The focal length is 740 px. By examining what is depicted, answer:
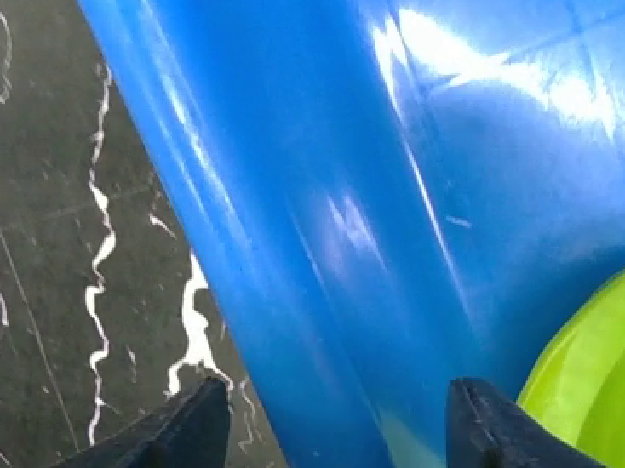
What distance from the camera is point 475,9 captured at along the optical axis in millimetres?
232

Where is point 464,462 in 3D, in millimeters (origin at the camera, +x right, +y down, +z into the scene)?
(24, 37, 114)

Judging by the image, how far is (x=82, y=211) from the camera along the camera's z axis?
0.865 ft

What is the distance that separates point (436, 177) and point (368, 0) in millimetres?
59

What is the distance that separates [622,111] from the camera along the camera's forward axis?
22.9 centimetres

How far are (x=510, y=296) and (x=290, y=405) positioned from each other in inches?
5.16

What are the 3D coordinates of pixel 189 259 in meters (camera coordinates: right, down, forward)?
(-0.042, 0.009, 0.260)

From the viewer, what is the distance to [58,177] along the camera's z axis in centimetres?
26.4

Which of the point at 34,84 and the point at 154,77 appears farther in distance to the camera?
the point at 34,84

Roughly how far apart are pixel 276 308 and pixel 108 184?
0.149 metres

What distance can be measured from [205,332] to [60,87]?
0.095m

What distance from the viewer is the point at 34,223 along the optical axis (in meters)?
0.267

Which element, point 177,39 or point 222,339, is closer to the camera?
point 177,39

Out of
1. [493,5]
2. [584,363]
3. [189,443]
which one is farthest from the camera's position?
[493,5]

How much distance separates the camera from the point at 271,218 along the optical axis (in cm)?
13.1

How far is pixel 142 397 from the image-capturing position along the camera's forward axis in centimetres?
27.0

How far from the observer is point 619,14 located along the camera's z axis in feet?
0.739

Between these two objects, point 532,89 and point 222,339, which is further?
point 222,339

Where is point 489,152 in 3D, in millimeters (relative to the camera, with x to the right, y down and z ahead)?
(57, -26, 237)

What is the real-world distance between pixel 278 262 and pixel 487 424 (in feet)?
0.150

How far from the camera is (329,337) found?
5.25 inches

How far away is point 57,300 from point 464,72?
0.529ft

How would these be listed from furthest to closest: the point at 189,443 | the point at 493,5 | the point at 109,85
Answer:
1. the point at 109,85
2. the point at 493,5
3. the point at 189,443
